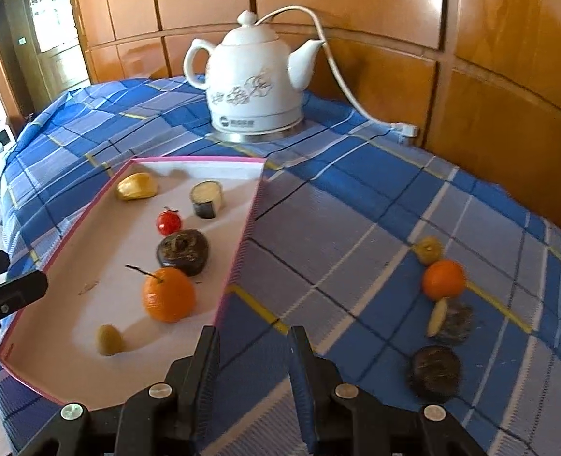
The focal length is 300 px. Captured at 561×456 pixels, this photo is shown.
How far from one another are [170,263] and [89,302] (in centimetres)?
9.2

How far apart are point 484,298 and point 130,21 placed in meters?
1.172

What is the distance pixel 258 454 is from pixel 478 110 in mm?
493

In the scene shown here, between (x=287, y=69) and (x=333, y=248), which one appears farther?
(x=287, y=69)

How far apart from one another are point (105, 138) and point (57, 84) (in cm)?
409.7

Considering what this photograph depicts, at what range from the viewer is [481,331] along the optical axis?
0.698 ft

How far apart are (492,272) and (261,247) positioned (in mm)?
250

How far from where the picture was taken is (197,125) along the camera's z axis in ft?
1.589

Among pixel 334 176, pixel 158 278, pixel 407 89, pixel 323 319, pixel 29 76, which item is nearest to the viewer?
pixel 158 278

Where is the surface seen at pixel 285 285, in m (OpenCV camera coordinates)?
(0.004, 0.048, 0.248)

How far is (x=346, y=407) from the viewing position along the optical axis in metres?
0.066

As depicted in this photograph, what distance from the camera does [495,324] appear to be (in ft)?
0.709

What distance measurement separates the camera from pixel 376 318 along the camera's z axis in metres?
0.227

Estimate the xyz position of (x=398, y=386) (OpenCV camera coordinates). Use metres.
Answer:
(0.090, 0.113, 0.185)

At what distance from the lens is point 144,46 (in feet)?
2.581

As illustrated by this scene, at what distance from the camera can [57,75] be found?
2864 millimetres

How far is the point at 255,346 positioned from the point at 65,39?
15.095 ft

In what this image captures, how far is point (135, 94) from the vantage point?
2.281 ft

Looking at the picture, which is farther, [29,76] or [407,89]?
[29,76]

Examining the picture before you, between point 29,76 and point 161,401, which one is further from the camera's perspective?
point 29,76

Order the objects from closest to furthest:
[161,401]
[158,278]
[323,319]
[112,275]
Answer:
[161,401]
[158,278]
[323,319]
[112,275]

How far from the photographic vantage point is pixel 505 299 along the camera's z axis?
0.768 feet

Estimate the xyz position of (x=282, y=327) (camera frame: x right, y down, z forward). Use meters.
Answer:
(0.003, 0.076, 0.219)
